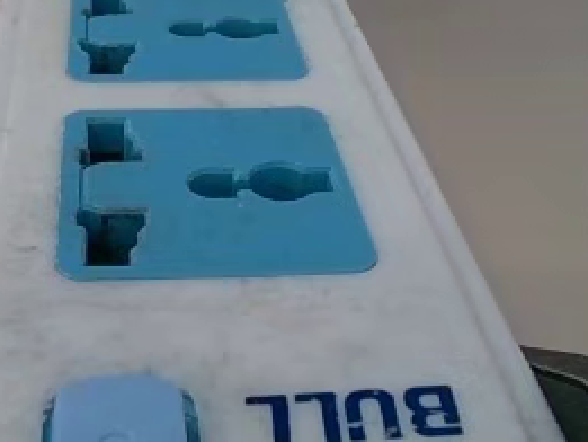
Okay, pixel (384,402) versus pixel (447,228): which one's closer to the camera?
pixel (384,402)

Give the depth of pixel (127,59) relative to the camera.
4.9 inches

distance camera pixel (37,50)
4.7 inches

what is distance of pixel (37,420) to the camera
2.7 inches

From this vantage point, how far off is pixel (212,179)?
4.0 inches

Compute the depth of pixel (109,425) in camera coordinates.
2.6 inches

